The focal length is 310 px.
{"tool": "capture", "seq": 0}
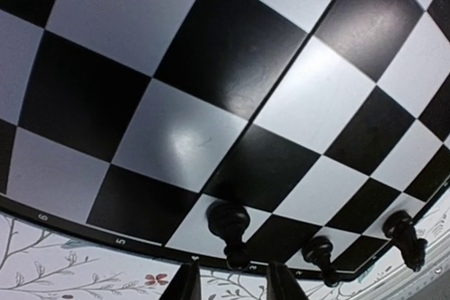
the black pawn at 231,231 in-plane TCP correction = Left by 0.001 m; up by 0.007 m.
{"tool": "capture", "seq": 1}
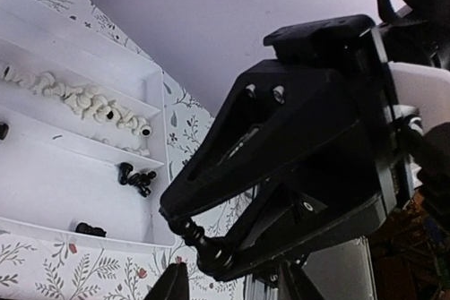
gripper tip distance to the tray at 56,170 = 0.247 m.
